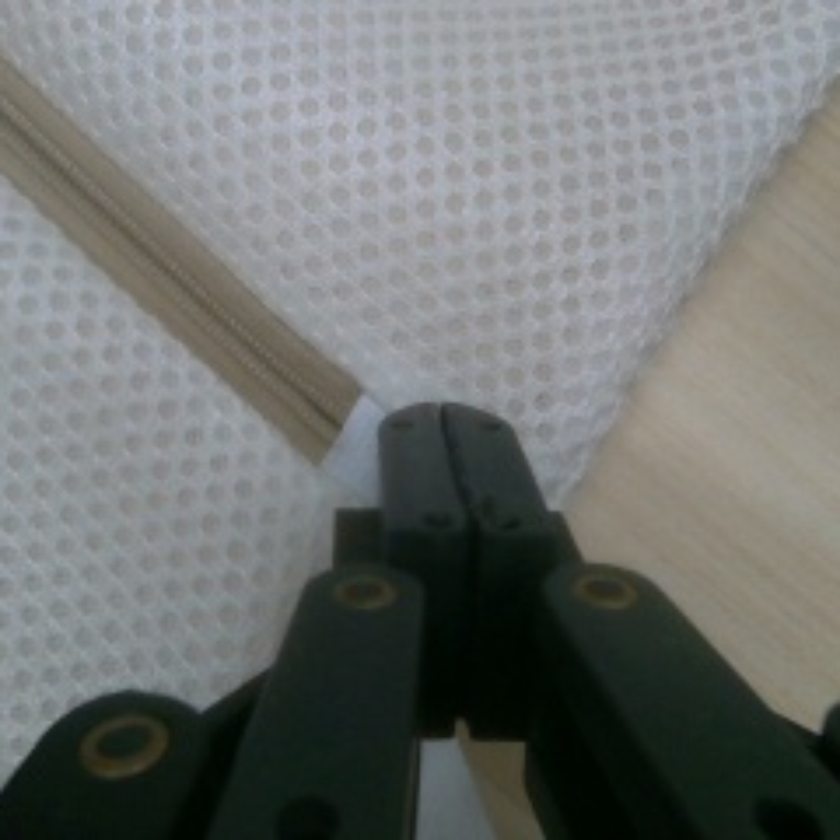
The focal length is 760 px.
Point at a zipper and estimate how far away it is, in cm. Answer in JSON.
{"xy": [103, 211], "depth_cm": 10.2}
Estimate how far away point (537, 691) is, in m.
0.069
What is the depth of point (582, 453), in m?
0.097
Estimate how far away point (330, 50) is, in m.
0.102
